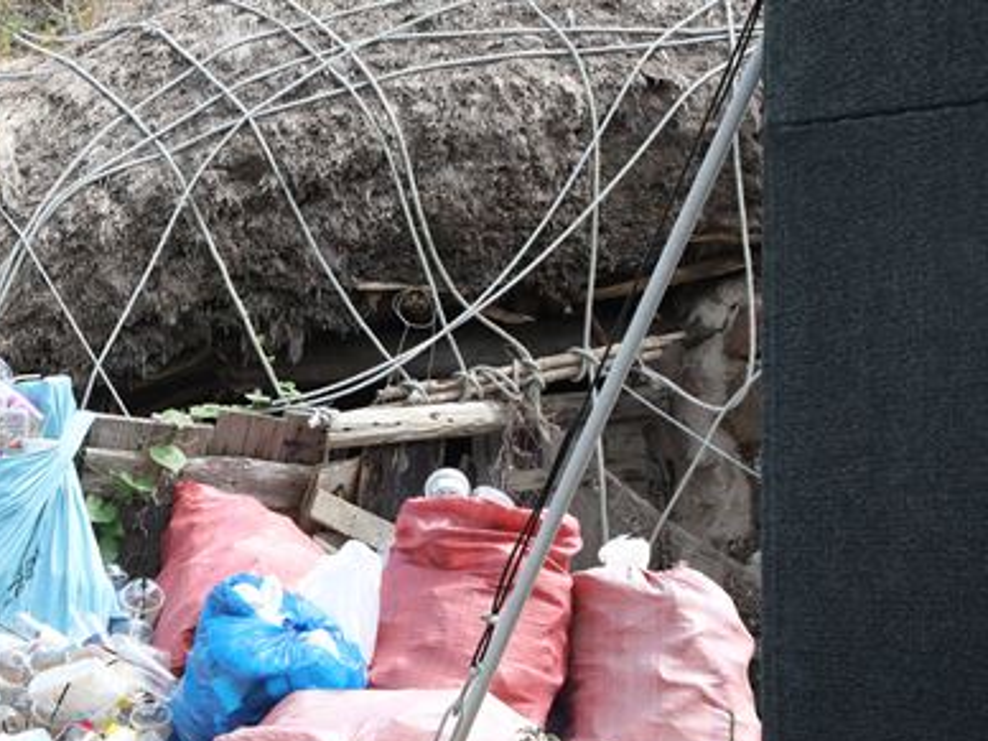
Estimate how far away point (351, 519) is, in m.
16.88
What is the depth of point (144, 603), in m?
15.97
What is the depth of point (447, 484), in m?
14.71
